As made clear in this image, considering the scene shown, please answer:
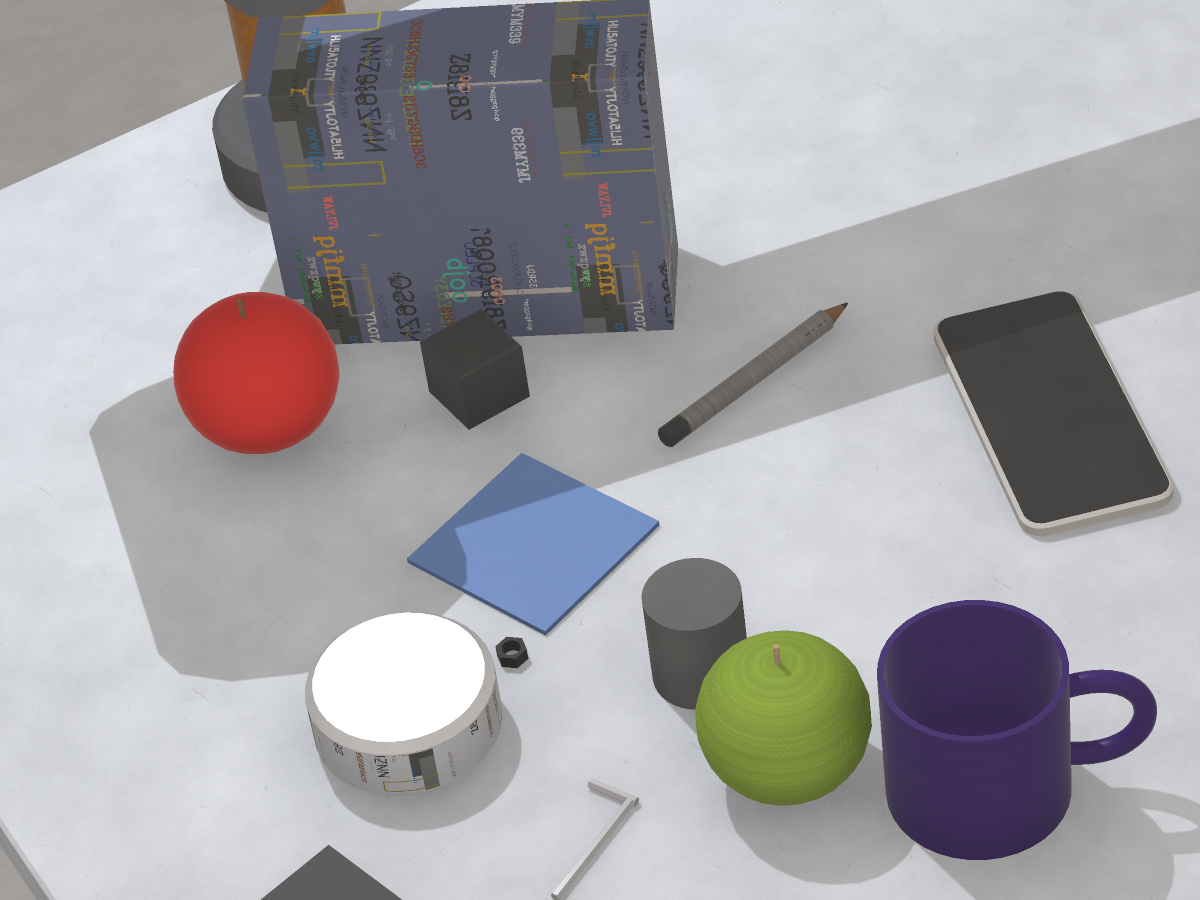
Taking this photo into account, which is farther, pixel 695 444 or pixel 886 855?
pixel 695 444

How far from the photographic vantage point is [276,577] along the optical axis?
171.7cm

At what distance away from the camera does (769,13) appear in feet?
6.524

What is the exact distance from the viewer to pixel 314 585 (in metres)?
1.710

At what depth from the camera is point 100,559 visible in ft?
5.700

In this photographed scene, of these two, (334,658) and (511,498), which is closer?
(334,658)

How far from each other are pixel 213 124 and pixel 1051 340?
463mm

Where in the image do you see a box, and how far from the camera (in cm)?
(467, 168), 174.5 cm

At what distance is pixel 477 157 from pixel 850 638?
296 millimetres

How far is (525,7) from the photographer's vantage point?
1.750m

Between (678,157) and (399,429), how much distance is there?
0.236m

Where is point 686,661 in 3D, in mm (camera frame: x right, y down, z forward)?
(38, 93, 1608)

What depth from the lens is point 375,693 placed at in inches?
63.34

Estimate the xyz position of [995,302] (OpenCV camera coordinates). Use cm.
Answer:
(19.5, -7.3, 180.2)

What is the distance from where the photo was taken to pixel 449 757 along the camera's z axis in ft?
5.242

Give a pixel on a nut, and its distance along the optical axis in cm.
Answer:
(511, 646), 166.5 cm

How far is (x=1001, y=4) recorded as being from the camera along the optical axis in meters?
1.973

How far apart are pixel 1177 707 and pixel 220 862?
1.391 ft

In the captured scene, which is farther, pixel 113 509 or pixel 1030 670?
pixel 113 509
